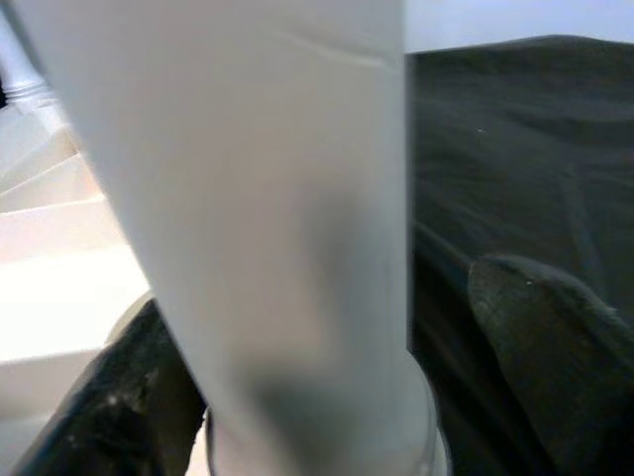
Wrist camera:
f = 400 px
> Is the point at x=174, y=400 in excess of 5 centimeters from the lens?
Yes.
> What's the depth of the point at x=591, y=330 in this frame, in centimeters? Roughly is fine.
I'd estimate 6 centimeters.
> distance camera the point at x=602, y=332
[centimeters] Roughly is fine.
Its depth is about 6 centimeters.
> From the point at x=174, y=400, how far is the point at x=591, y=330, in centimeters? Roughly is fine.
Approximately 7 centimeters.
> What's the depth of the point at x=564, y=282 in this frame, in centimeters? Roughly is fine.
The depth is 8 centimeters.
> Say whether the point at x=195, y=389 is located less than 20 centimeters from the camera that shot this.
Yes.
